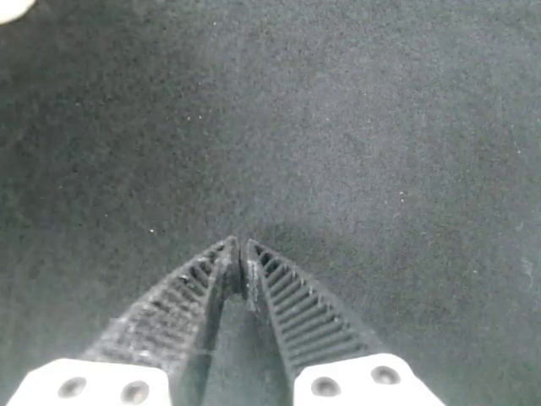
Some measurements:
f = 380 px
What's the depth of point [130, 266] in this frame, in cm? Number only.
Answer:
13.1
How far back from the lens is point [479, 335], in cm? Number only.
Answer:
14.0
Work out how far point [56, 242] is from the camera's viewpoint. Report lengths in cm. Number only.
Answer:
12.9
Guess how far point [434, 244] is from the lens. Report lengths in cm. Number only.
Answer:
14.4
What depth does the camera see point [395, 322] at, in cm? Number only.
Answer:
13.8
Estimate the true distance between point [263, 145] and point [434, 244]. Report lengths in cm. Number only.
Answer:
7.4
